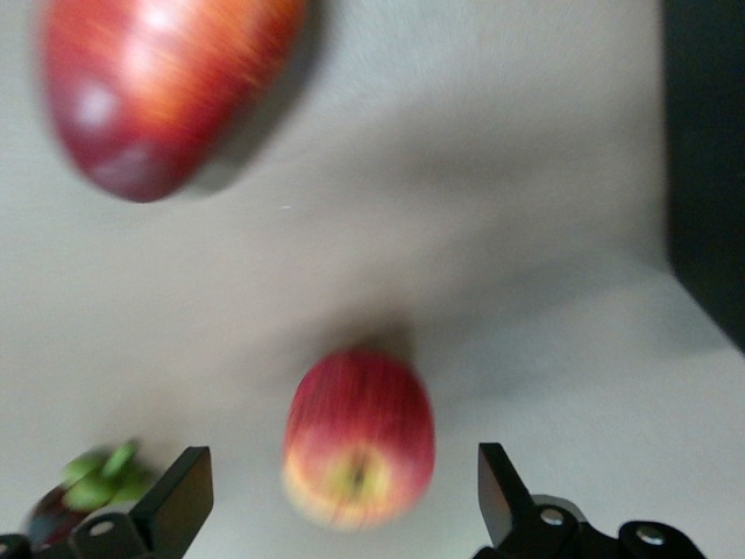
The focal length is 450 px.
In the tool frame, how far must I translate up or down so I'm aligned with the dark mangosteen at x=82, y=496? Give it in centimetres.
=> Move 6.3 centimetres down.
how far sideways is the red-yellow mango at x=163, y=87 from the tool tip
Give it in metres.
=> Looks like 0.052 metres to the left.
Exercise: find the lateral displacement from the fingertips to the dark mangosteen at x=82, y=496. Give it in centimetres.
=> Something like 15.4 centimetres to the left.
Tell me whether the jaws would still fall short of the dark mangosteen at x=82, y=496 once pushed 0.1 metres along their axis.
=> no
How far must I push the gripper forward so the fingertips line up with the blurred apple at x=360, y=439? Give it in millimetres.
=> 16 millimetres along the approach axis.
